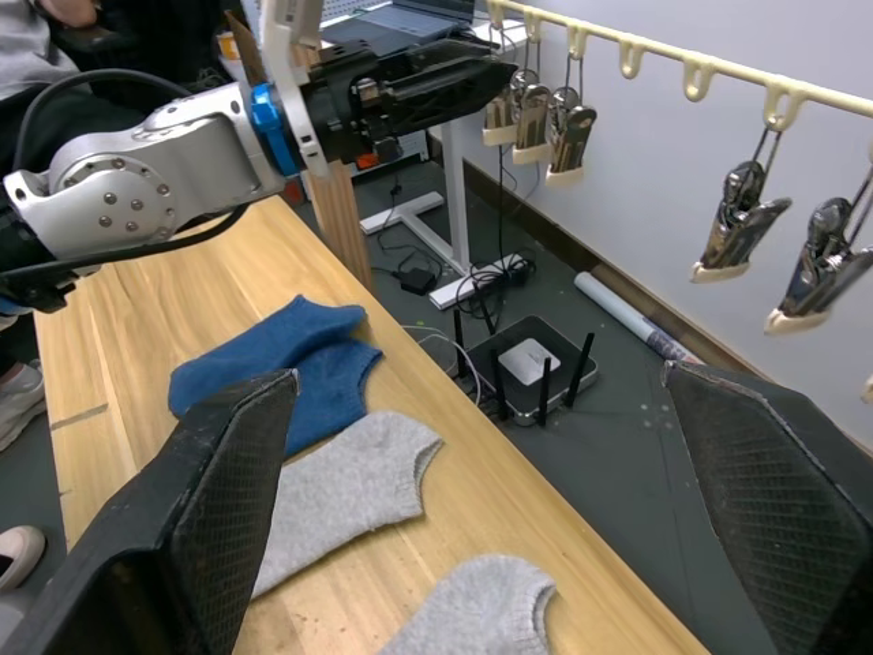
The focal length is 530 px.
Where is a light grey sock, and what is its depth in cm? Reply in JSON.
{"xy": [356, 485], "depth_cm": 36.9}
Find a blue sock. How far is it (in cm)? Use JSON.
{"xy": [270, 347], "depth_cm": 47.6}
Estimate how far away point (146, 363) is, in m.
0.493
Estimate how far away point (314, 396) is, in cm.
43.3
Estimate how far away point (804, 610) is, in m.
0.067
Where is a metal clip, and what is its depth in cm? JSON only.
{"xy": [828, 269], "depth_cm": 20.7}
